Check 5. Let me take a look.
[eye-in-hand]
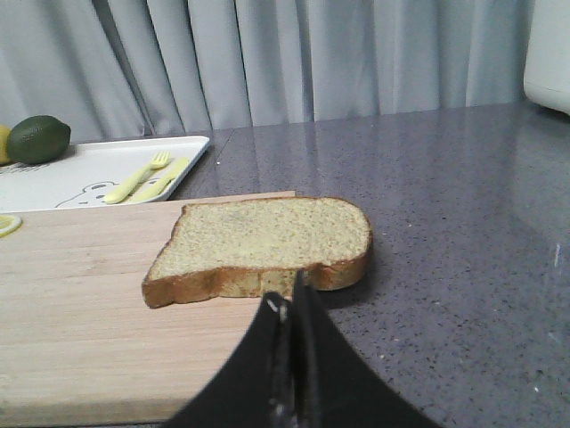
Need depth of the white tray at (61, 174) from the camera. 0.592 meters
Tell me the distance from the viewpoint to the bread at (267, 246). 0.285 meters
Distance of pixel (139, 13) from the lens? 0.703 meters
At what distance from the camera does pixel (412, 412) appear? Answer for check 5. 0.062 meters
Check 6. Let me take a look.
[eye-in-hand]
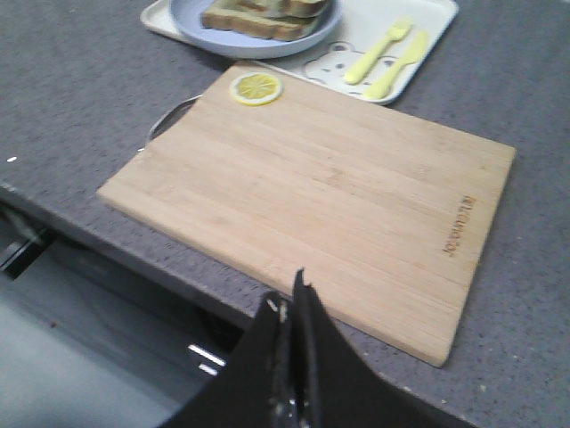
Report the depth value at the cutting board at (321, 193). 0.403 meters
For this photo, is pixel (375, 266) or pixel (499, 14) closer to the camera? pixel (375, 266)
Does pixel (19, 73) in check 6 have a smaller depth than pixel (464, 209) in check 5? no
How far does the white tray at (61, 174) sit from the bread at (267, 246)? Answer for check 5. 0.425 meters
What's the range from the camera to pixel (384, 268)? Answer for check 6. 0.353 meters
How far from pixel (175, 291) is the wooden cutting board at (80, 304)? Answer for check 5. 0.063 meters
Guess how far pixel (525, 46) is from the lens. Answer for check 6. 0.578 meters
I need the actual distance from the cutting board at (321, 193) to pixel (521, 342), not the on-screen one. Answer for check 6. 0.196 meters
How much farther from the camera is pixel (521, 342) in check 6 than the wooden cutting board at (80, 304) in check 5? 0.057 meters
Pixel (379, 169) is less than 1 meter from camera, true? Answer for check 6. yes
